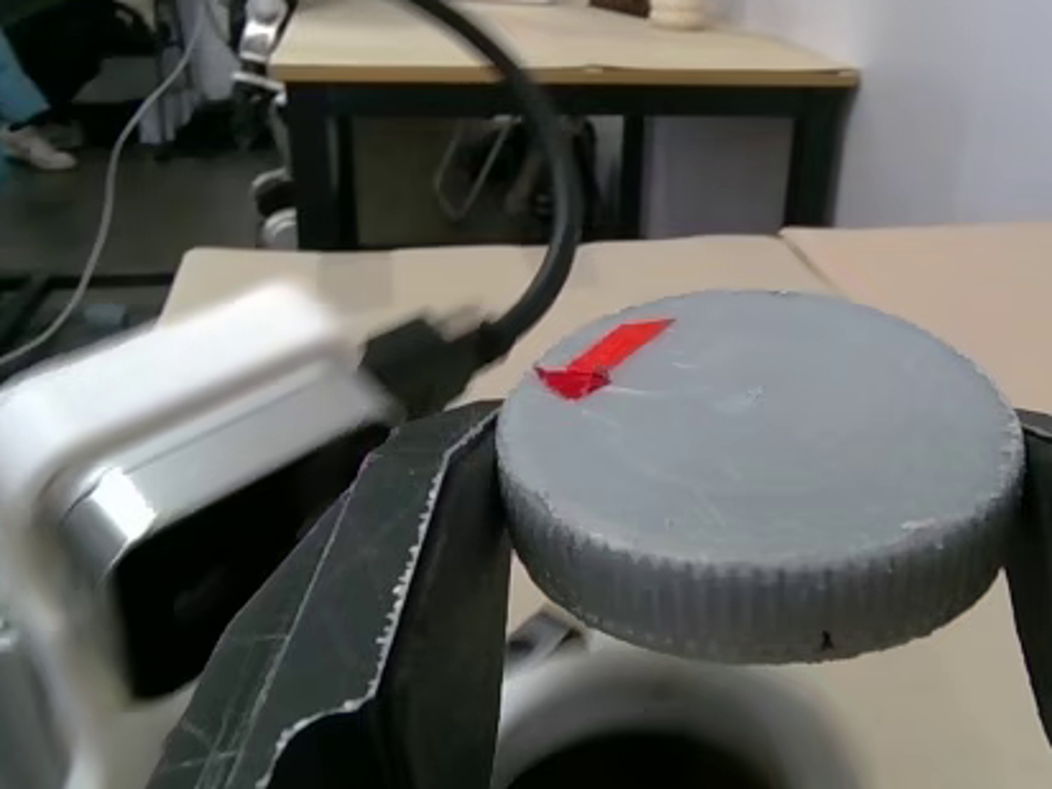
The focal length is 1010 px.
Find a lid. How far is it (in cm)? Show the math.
Pixel: (759, 468)
Edge pixels: (501, 477), (1020, 477)
Size in the image = 1020 - 501 = 519 px
Actual size: about 4.4 cm
Depth = focal length * actual size / size in the image = 1010 * 4.4 / 519 = 8.6 cm
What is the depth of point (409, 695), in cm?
6.3
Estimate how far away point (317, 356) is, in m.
0.131
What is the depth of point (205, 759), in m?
0.058
